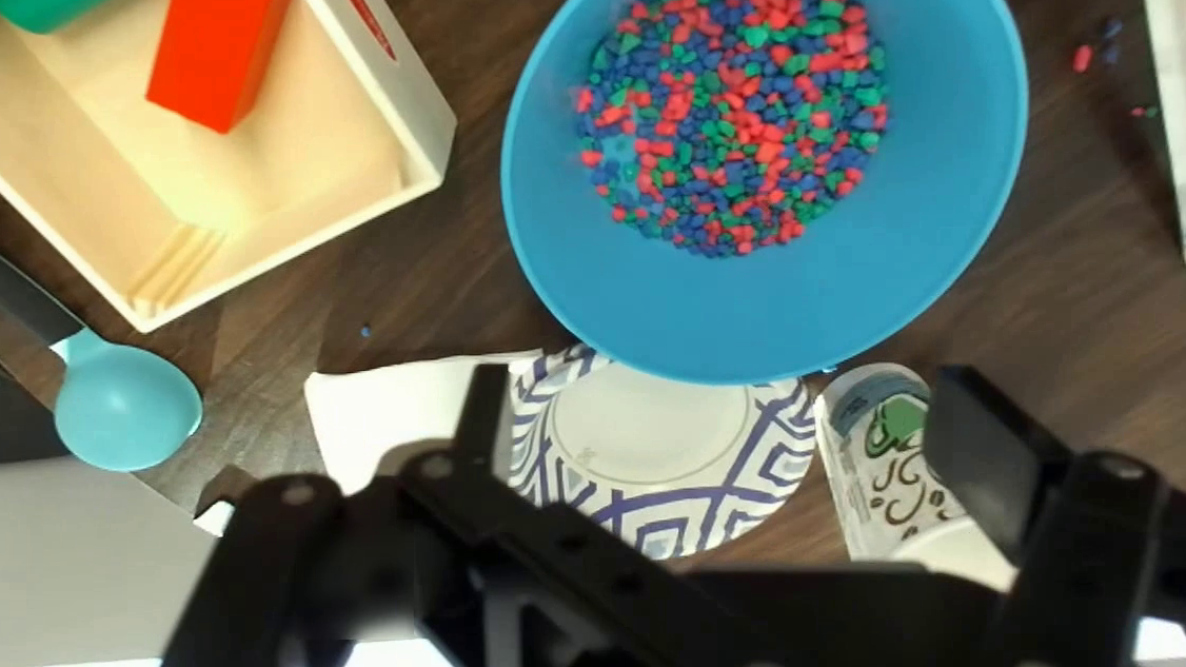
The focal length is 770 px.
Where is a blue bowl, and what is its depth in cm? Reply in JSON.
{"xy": [755, 318], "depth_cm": 32.1}
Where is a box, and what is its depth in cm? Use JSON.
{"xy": [174, 208], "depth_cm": 32.4}
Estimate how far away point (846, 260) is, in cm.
31.8
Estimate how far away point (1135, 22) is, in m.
0.302
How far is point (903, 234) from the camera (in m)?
0.302
